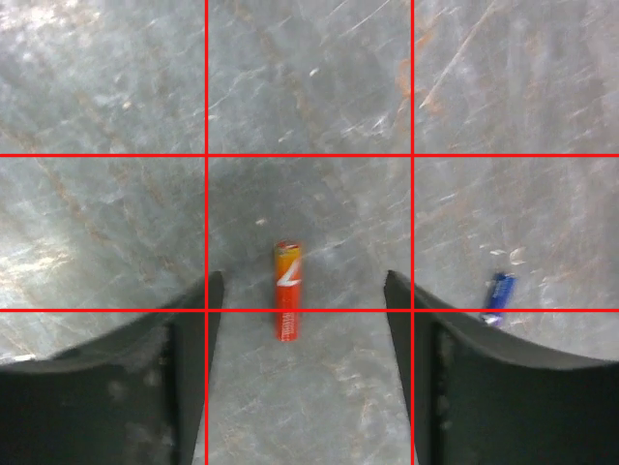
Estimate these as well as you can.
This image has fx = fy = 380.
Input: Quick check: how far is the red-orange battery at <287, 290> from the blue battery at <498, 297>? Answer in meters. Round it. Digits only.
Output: 0.14
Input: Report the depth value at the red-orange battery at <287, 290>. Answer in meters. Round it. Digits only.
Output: 0.16
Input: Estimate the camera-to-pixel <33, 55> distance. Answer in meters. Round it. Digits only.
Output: 0.11
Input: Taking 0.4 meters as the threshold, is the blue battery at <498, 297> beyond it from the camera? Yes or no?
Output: No
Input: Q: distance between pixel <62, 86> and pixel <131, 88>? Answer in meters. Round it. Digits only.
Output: 0.02
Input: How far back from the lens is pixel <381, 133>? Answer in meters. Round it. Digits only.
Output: 0.17
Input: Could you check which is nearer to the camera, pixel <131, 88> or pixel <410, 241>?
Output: pixel <131, 88>
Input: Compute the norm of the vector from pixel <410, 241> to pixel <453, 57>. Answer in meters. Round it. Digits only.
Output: 0.09
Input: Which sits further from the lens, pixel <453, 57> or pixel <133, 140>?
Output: pixel <453, 57>
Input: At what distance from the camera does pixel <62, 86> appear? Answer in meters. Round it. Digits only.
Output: 0.12
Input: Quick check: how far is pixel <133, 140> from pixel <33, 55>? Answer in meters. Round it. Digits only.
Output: 0.04
